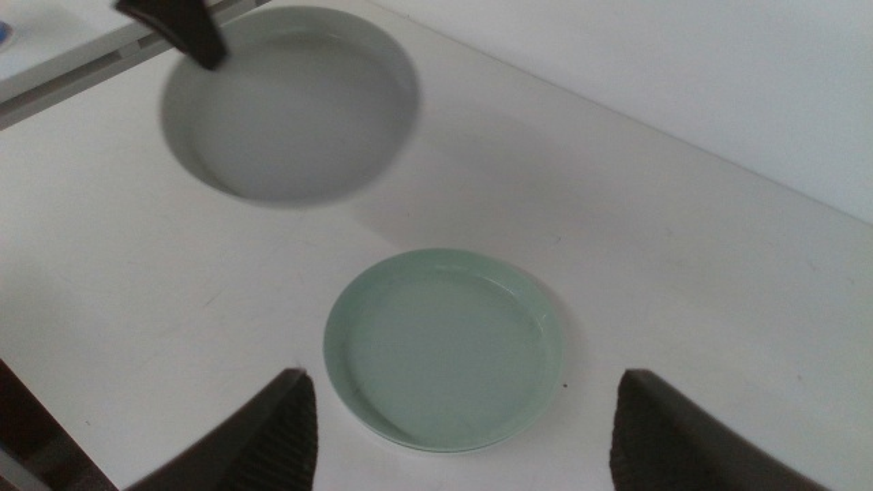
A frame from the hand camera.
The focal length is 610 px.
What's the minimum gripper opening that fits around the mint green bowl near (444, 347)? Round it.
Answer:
About 19 cm.
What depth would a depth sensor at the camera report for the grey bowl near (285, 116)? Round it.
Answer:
About 45 cm.
